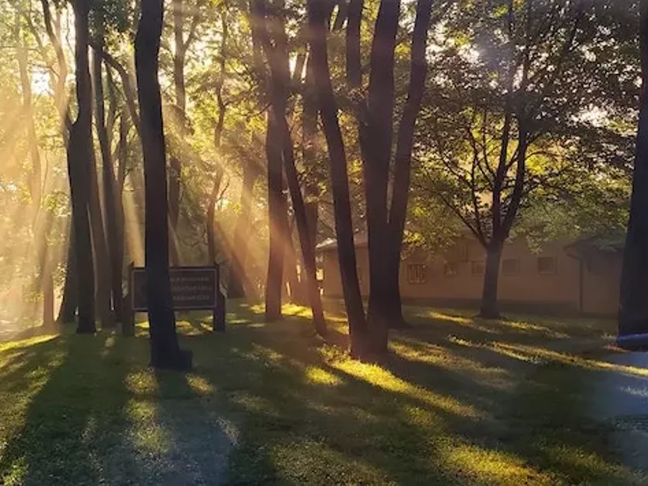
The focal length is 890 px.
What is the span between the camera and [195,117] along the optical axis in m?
32.2

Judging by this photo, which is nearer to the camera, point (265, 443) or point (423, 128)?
point (265, 443)

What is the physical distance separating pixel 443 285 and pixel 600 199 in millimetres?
14611

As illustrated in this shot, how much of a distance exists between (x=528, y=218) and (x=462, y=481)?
23.5 meters

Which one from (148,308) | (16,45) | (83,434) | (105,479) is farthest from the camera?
(16,45)

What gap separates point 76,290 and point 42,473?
907 inches

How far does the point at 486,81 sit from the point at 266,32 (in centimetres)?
885

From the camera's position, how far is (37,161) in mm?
34604

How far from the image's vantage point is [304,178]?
2590 centimetres

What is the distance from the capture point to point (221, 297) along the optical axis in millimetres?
20299

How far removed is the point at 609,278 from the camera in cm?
3030

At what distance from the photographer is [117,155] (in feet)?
108

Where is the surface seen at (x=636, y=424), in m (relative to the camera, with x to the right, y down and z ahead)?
(2.88, 1.67, 8.37)

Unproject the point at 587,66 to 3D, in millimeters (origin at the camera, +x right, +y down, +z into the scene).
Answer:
(6692, -4487, 23004)

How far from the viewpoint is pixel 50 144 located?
3740 cm

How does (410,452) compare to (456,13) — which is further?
(456,13)

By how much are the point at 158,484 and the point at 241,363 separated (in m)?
7.71

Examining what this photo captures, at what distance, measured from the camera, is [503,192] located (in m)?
28.5

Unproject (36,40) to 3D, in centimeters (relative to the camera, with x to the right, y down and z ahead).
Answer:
(-963, -677, 2937)

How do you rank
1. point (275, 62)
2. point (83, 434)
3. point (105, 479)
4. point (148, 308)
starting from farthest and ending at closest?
1. point (275, 62)
2. point (148, 308)
3. point (83, 434)
4. point (105, 479)

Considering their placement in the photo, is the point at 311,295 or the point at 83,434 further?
the point at 311,295

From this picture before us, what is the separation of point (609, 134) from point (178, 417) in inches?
697

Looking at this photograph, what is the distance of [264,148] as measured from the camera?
2903 cm
